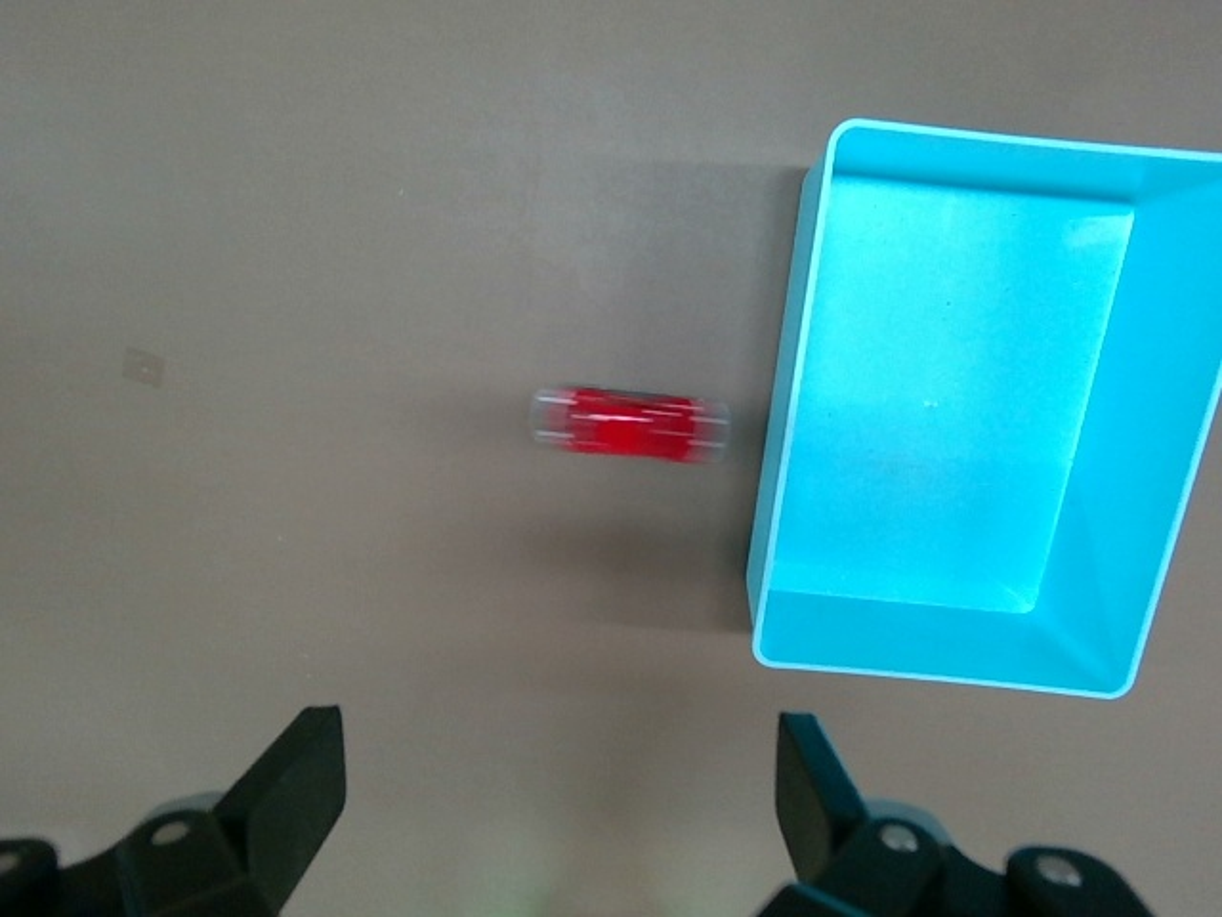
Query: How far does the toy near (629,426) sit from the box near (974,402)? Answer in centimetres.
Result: ~24.9 cm.
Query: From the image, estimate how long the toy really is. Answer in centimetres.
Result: ~13.7 cm.
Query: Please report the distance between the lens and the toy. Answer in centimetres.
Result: ~48.9 cm.
